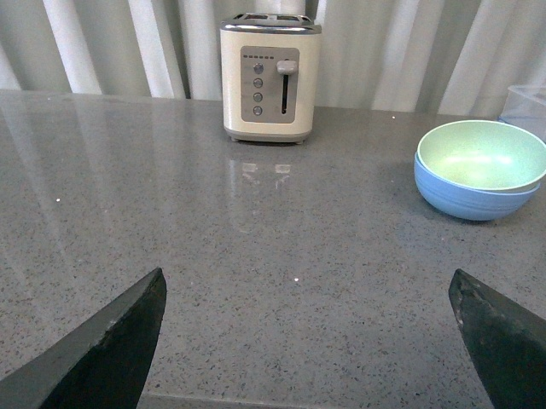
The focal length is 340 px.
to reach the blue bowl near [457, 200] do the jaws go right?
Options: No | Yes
Yes
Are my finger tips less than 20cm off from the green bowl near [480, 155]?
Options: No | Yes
No
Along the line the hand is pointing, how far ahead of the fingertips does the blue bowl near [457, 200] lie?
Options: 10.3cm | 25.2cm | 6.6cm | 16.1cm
25.2cm
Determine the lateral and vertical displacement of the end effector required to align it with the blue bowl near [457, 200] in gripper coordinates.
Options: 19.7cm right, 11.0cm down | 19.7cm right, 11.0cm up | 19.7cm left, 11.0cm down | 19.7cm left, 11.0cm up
19.7cm right, 11.0cm down
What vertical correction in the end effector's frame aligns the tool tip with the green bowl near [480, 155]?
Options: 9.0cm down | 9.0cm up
9.0cm down
